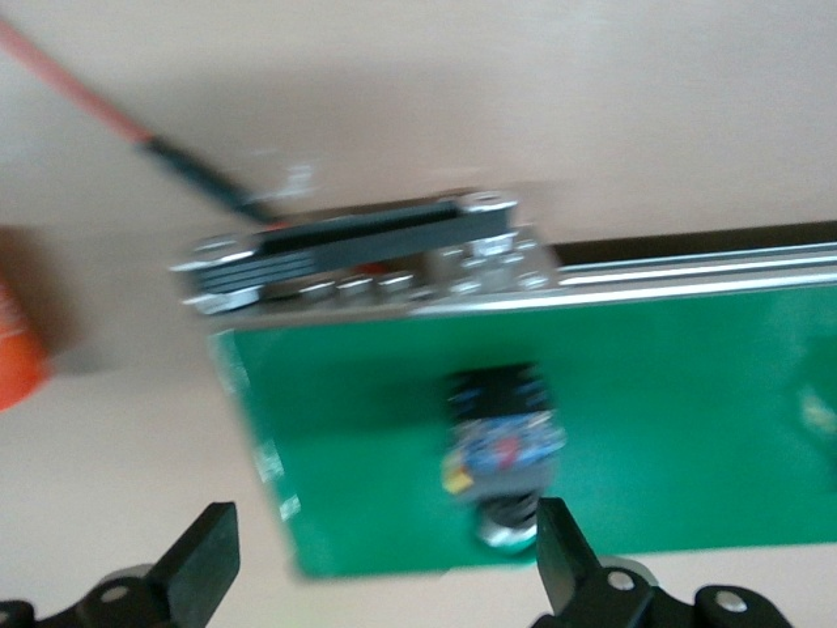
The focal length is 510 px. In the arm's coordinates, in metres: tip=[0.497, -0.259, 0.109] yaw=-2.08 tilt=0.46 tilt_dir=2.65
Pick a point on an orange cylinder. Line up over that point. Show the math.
Orange cylinder: pixel (24, 372)
Spot straight below the gripper: (395, 411)
Error right in the image ≈ -0.182 m
Error up in the image ≈ -0.007 m, after correcting for the viewing angle (in raw pixels, the point is above the landing spot)
Image right, in the arm's axes = (cos(yaw), sin(yaw)) = (cos(-2.08), sin(-2.08)) = (-0.487, -0.873)
Image up, in the arm's axes = (-sin(yaw), cos(yaw)) = (0.873, -0.487)
Move = error right × image right + error up × image up = -0.182 × (-0.487, -0.873) + (-0.007) × (0.873, -0.487) = (0.083, 0.162) m
New position = tip + move = (0.497, -0.259) + (0.083, 0.162) = (0.580, -0.097) m
Length of the move = √(0.083² + 0.162²) = 0.182 m
Already lined up (within 0.02 m)? 0.182 ≥ 0.02, so no
